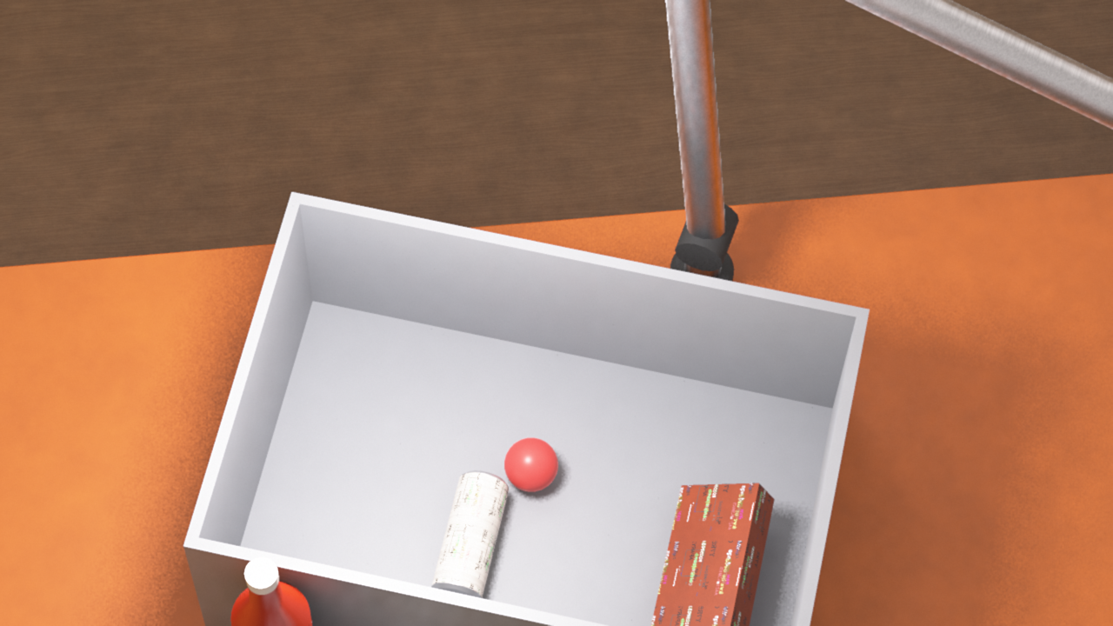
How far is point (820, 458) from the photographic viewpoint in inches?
113.93

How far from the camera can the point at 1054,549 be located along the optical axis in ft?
9.367

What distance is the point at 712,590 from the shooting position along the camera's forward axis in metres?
2.755

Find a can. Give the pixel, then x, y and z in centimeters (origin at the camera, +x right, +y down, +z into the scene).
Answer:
(471, 534), at (-8.7, 22.7, 279.0)

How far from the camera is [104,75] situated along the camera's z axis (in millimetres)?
3829

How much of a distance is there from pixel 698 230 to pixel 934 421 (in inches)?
13.16

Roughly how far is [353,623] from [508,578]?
0.204m

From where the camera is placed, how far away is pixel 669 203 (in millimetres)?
3752

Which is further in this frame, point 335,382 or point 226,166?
point 226,166

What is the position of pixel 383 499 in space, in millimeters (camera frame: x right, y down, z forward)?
(-183, 197, 2863)

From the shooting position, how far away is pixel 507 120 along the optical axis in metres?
3.807

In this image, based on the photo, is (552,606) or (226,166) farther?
(226,166)

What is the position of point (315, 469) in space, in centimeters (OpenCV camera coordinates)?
(-25.6, 16.5, 287.7)

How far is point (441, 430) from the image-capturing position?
290.0cm

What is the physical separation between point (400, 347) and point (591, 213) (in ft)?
2.773

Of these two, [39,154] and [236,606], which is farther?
[39,154]

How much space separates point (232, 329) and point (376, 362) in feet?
0.534

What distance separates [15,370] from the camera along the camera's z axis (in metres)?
2.926
